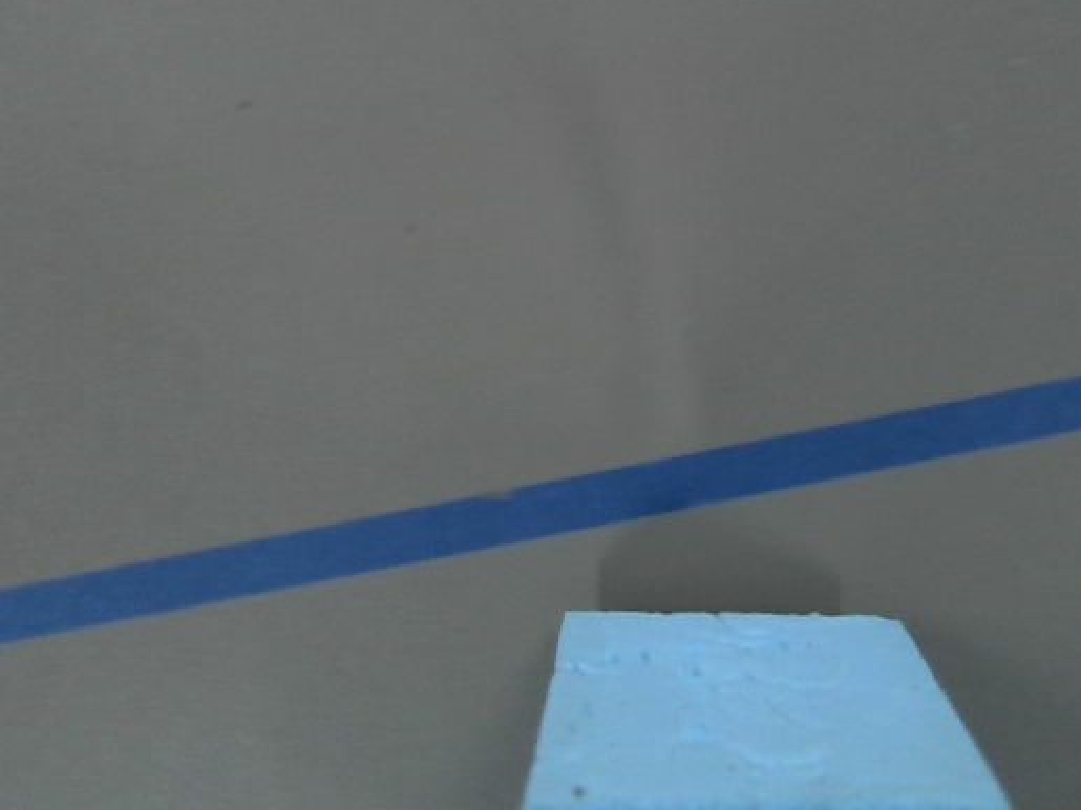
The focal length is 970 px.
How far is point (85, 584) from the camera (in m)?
0.18
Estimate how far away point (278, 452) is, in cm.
18.2
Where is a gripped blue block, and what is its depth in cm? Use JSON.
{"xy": [744, 714], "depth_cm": 14.1}
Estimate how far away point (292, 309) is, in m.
0.18
